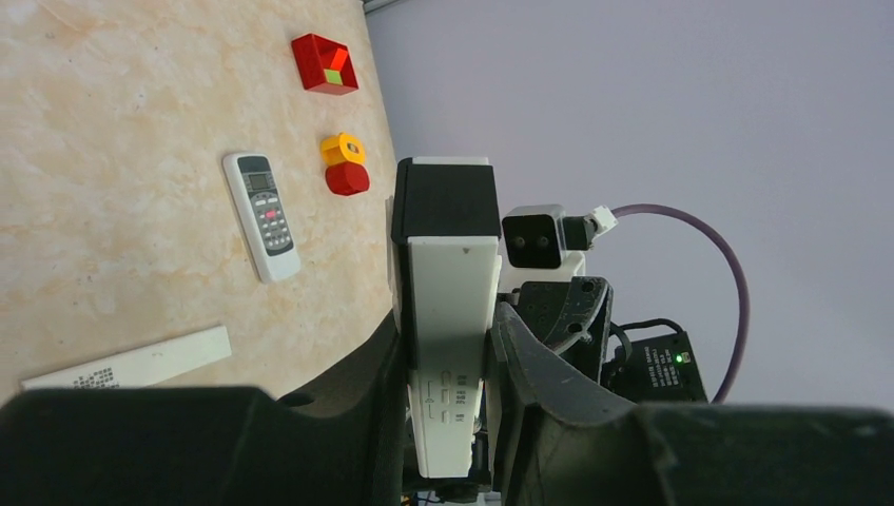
Q1. How long is the remote control @ (247, 166) physically? A rough figure will do.
A1. About 13 centimeters.

Q2. I'm trying to tell which is farther from the camera, the white bar @ (150, 364) or the red block @ (314, 47).
A2. The red block.

Q3. distance from camera to the remote control @ (247, 166)? A rough figure will do.
A3. About 45 centimeters.

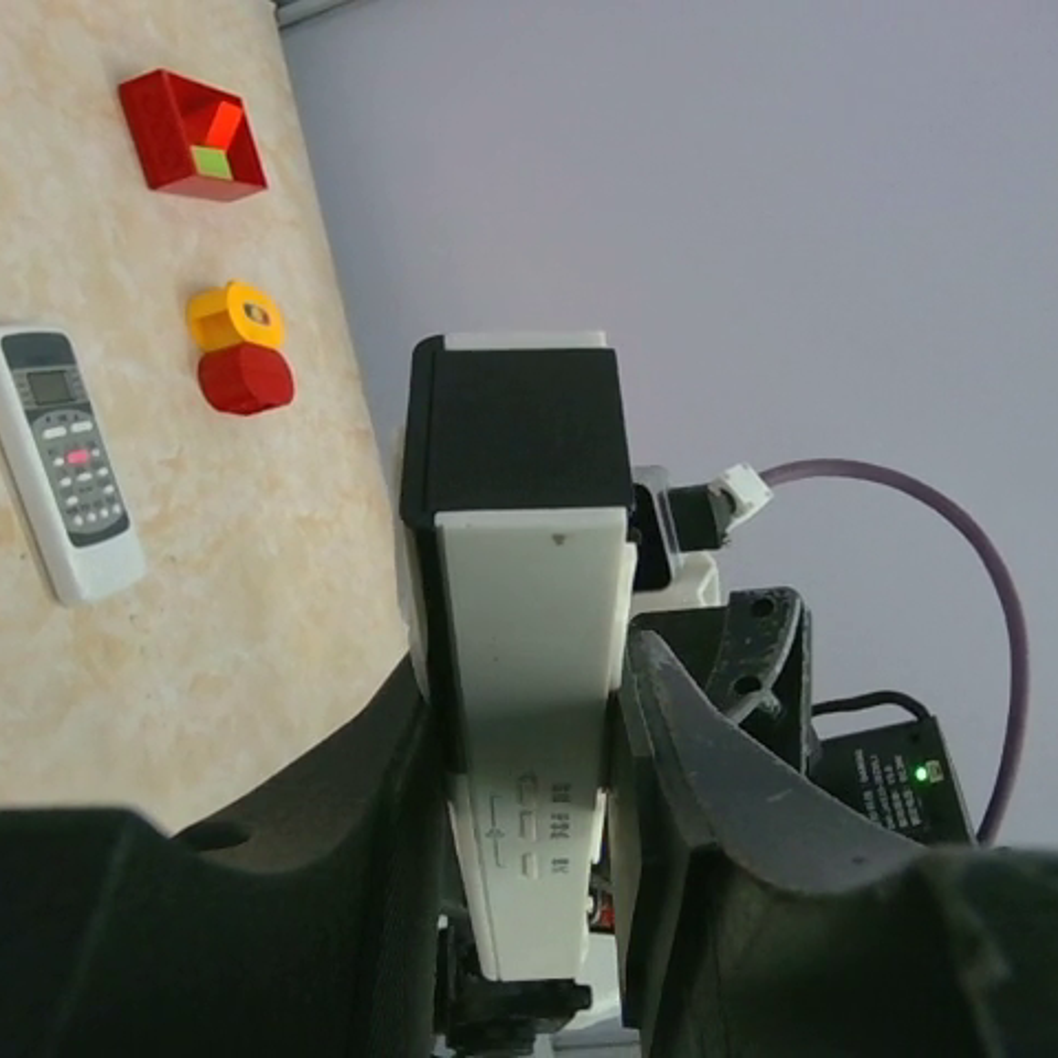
Q4. I'm trying to tell which is farther from the camera, the remote control @ (23, 358) or the red block @ (173, 104).
A4. The red block.

